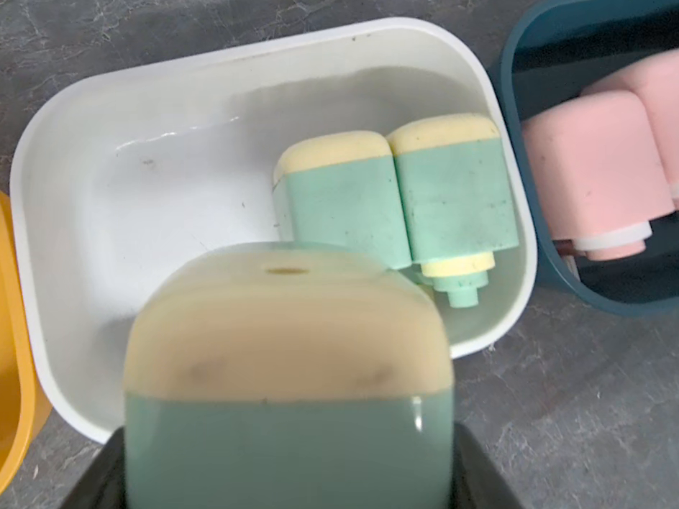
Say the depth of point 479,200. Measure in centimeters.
23.4 centimeters
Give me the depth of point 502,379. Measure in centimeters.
32.1 centimeters
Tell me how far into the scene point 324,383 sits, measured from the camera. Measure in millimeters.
78 millimeters
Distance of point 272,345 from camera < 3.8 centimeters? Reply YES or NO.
NO
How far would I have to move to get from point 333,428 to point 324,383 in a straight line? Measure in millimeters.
6 millimeters
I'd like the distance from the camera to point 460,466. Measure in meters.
0.090 meters
